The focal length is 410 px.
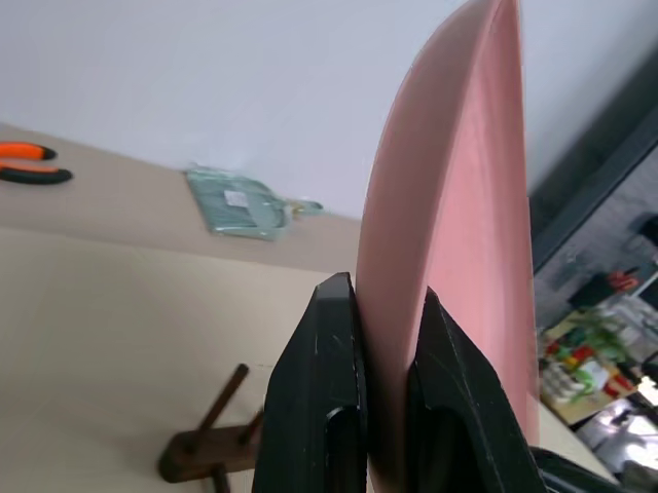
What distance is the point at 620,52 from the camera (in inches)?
32.70

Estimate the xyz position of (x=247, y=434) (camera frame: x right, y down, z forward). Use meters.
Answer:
(-0.057, 0.128, 0.279)

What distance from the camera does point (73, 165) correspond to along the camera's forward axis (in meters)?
0.451

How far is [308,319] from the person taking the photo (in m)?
0.071

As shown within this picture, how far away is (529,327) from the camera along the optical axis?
0.782 feet

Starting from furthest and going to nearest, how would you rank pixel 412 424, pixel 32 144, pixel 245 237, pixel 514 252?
pixel 245 237 > pixel 32 144 > pixel 514 252 > pixel 412 424

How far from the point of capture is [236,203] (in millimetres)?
570

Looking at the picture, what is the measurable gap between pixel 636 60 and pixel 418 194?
3.614 ft

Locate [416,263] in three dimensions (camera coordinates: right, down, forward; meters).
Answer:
(0.013, 0.002, 0.061)

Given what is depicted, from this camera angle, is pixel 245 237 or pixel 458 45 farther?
pixel 245 237

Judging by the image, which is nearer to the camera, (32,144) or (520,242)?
(520,242)

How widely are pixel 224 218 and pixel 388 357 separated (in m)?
0.494

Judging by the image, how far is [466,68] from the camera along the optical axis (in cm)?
6.8

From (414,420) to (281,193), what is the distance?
0.667 m

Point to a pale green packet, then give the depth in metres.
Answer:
[242, 196], 0.591 metres

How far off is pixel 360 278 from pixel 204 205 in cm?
49.8

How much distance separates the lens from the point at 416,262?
0.061 meters

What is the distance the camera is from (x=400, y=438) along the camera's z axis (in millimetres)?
63
